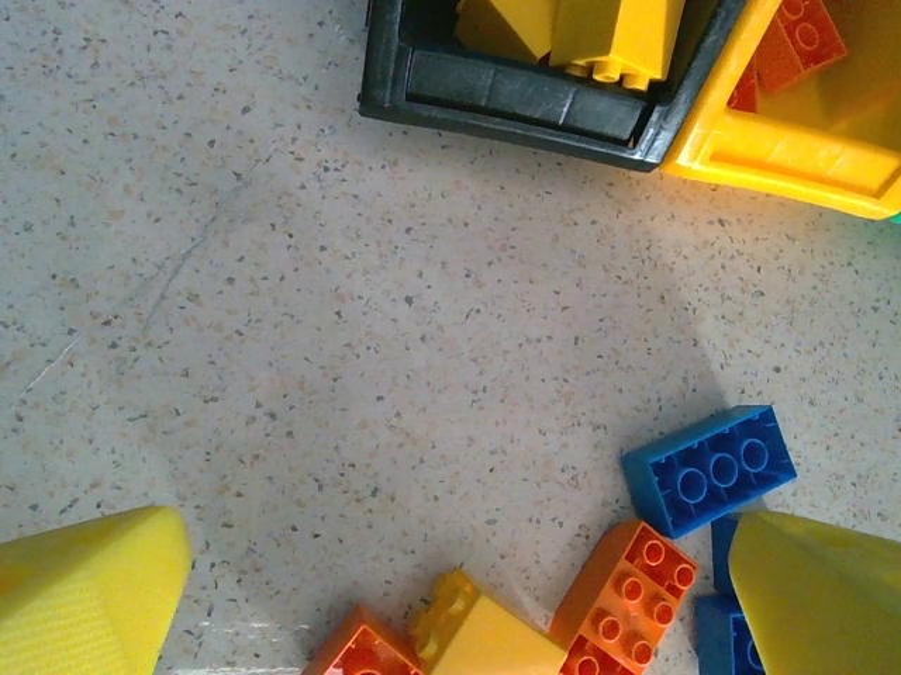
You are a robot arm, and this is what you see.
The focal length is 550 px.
[request] If the gripper ignored the item closer to the image's top edge, which of the yellow lego at 611,41 or the blue lego at 711,467 would it pick?
A: the blue lego
B: the yellow lego
[reply] A
[request] Suppose the long orange plastic brick at 803,42 slid a tiny bit right within the picture. Would its on-screen distance from the yellow lego at 611,41 grow?
A: yes
B: no
[reply] A
[request] Is the horizontal gap from the blue lego at 711,467 to the left edge bigger than half the image width?
A: no
B: yes
[reply] B
[request] Suppose the picture is shown in a mirror. Does the yellow lego at 611,41 then appear on the right?
A: no
B: yes
[reply] A
[request] Scanning this photo from top to bottom, which do you reach first, the blue lego at 711,467 or the long orange plastic brick at 803,42?
A: the blue lego
B: the long orange plastic brick
[reply] B
